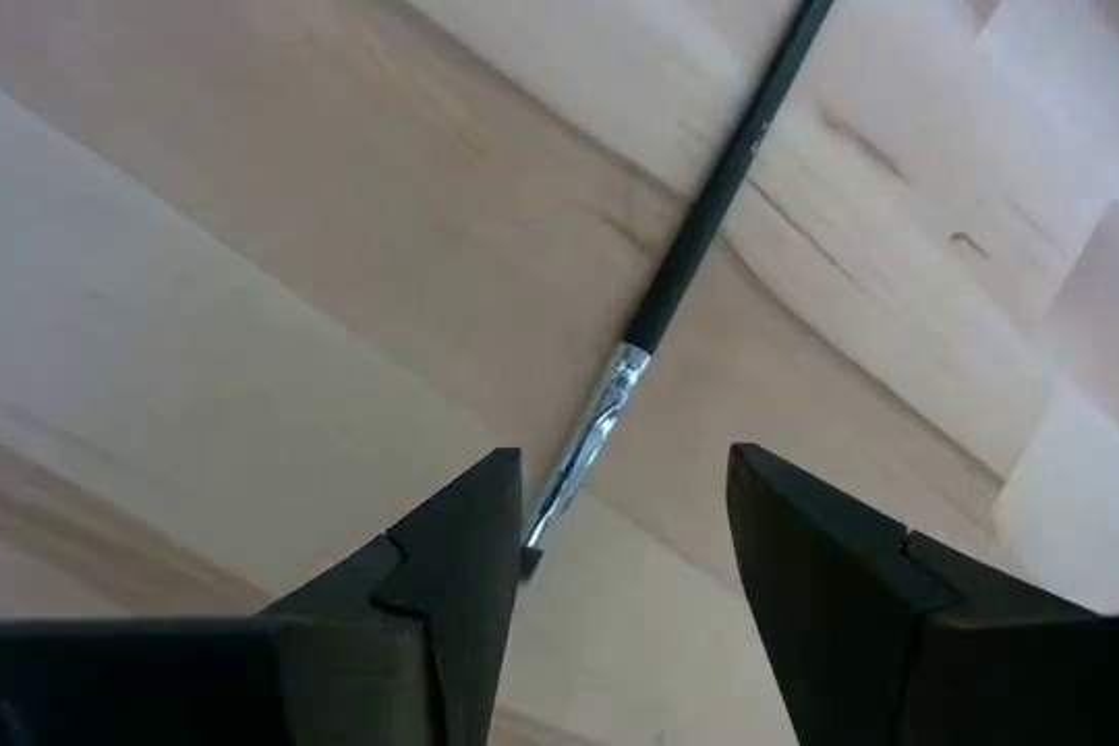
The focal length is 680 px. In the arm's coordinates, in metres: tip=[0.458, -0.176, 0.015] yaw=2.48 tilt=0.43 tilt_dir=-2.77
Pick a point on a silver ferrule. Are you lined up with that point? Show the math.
Silver ferrule: pixel (610, 405)
Going straight down, the gripper lands at: (605, 469)
Gap right in the image ~ 0.001 m
Gap up in the image ~ 0.012 m
Image right, in the arm's axes = (cos(yaw), sin(yaw)) = (cos(2.48), sin(2.48)) = (-0.789, 0.614)
Image up, in the arm's axes = (-sin(yaw), cos(yaw)) = (-0.614, -0.789)
Move = gap right * image right + gap up * image up = 0.001 * (-0.789, 0.614) + 0.012 * (-0.614, -0.789) = (-0.008, -0.009) m
Target = tip + move = (0.458, -0.176) + (-0.008, -0.009) = (0.450, -0.185) m
Length of the move = sqrt((-0.008)**2 + (-0.009)**2) = 0.012 m
Lined up (within 0.02 m)? 0.012 < 0.02, so yes
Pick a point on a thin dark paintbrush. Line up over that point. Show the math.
Thin dark paintbrush: pixel (686, 264)
Going straight down, the gripper lands at: (605, 469)
Gap right in the image ~ 0.016 m
Gap up in the image ~ 0.040 m
Image right, in the arm's axes = (cos(yaw), sin(yaw)) = (cos(2.48), sin(2.48)) = (-0.789, 0.614)
Image up, in the arm's axes = (-sin(yaw), cos(yaw)) = (-0.614, -0.789)
Move = gap right * image right + gap up * image up = 0.016 * (-0.789, 0.614) + 0.040 * (-0.614, -0.789) = (-0.037, -0.022) m
Target = tip + move = (0.458, -0.176) + (-0.037, -0.022) = (0.421, -0.198) m
Length of the move = sqrt((-0.037)**2 + (-0.022)**2) = 0.043 m
Lined up to begin with (within 0.02 m)? 0.043 >= 0.02, so no
